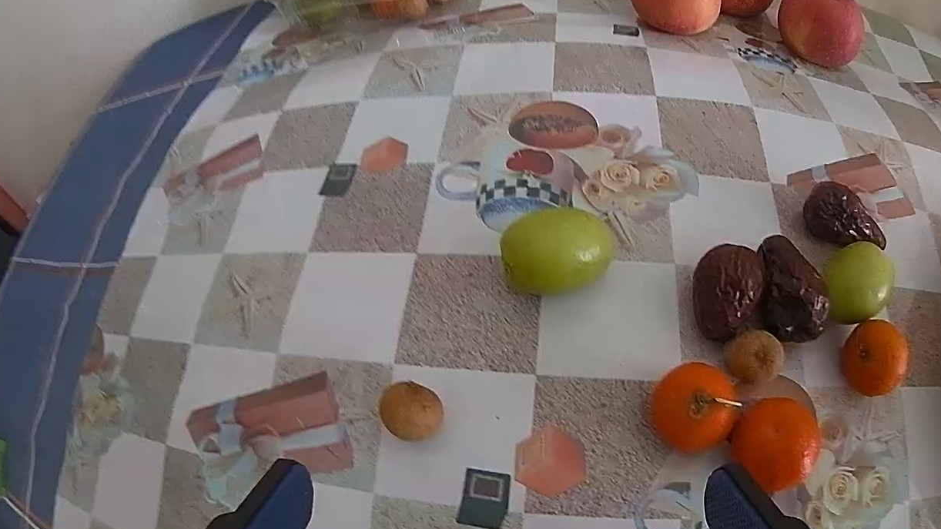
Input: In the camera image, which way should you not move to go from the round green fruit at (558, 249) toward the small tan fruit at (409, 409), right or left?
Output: right
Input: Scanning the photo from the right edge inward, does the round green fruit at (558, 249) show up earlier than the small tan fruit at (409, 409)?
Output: yes
